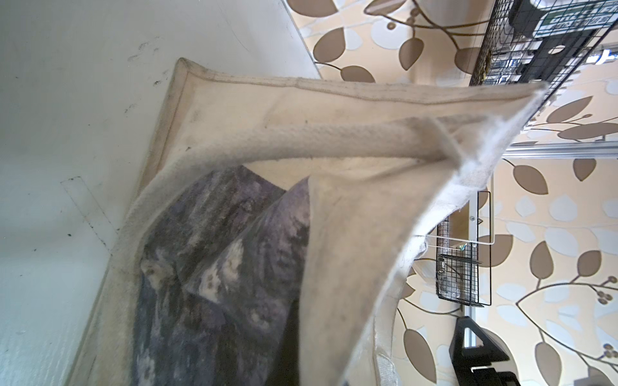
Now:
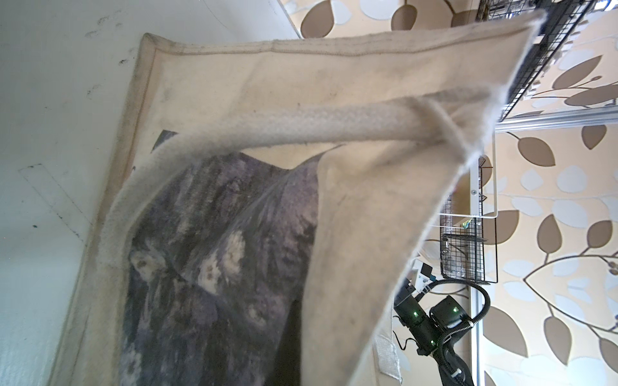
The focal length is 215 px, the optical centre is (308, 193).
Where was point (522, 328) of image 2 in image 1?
[514, 352]
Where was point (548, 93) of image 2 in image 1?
[542, 125]
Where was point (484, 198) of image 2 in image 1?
[480, 221]
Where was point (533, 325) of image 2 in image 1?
[524, 350]
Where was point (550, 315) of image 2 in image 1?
[541, 340]
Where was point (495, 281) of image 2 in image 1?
[489, 303]
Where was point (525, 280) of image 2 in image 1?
[518, 304]
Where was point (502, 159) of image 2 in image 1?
[498, 184]
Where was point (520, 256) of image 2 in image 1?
[513, 280]
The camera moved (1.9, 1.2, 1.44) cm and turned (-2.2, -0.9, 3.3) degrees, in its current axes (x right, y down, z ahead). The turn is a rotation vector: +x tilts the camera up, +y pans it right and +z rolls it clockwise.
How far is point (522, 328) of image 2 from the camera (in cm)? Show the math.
Same point in image 1: (514, 352)
Lens distortion: small, but non-square pixels can throw off triangulation
Depth by eye ≈ 63.1 cm
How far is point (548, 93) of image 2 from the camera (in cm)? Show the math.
Same point in image 1: (542, 125)
Lens distortion: small
With the camera's turn undone = (542, 125) rotated by (2.2, 0.9, -3.3) degrees = (548, 101)
Parallax in y = 101 − 93 = 8 px, too small to triangulate
Depth by eye ≈ 60.2 cm
